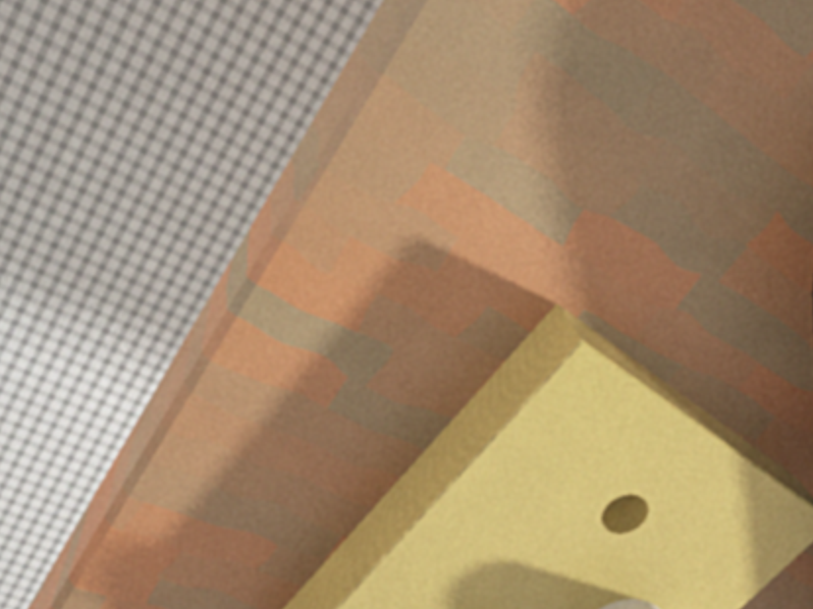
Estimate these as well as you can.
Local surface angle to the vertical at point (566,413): 90°
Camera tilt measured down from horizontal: 63°
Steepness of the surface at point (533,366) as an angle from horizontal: 90°
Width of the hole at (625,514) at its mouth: 1.1 cm
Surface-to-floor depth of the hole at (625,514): 0.8 cm
